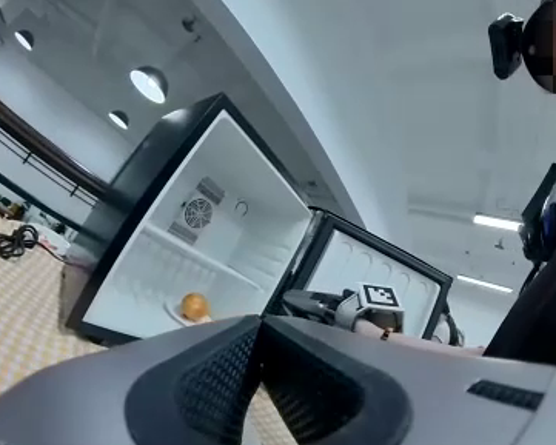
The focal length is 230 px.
Depth estimate for the spot at [137, 347], please.

0.2 feet

Distance, the spot at [241, 184] to the spot at [76, 107]?

16.8 feet

Estimate the camera's range to the spot at [438, 250].

16.1 feet

Estimate how far from the lens the spot at [241, 184] is.

2.0 feet

From the camera's point of view, is the spot at [182, 310] more than 3 feet away? Reply YES or NO.

NO

